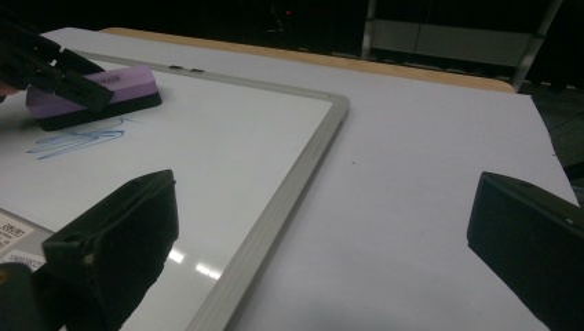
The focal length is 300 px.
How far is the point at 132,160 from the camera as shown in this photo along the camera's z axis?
24.5cm

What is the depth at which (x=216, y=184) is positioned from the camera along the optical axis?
223mm

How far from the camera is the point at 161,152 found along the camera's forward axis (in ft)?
0.831

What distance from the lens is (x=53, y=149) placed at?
0.845 feet

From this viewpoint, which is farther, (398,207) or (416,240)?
(398,207)

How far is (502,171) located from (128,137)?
32.2cm

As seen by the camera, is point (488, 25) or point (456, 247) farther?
point (488, 25)

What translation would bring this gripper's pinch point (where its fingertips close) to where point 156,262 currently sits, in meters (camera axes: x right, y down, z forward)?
(-0.042, 0.017, -0.040)

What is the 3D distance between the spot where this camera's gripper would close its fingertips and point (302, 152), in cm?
13.8

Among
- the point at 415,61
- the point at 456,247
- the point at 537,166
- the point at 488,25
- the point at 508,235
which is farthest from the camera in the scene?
the point at 415,61

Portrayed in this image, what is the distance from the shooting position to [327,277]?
0.171 meters

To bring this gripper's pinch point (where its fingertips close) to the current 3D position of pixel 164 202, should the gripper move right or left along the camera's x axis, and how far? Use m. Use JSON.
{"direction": "left", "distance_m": 0.041}

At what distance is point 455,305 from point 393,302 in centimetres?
3.3

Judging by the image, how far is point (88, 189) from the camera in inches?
8.63

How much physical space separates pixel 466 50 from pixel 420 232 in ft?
5.322

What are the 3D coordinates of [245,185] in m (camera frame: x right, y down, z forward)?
(-0.034, 0.015, 0.222)

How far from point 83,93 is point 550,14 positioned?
1.701 meters

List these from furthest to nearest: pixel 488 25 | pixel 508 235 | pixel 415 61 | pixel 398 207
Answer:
1. pixel 415 61
2. pixel 488 25
3. pixel 398 207
4. pixel 508 235

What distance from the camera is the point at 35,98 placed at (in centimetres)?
26.6

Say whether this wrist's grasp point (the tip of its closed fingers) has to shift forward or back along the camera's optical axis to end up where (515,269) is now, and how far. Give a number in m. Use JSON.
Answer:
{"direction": "back", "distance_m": 0.038}

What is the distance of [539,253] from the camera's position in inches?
2.67

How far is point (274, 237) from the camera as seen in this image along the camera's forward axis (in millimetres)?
182

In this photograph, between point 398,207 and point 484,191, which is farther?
point 398,207

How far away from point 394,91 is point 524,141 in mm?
139

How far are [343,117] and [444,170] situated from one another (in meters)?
0.109

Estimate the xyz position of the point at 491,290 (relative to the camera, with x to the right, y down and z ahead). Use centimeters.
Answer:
(11.0, 6.9, 16.4)

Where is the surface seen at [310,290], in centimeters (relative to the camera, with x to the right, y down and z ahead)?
(1.1, 6.9, 16.5)
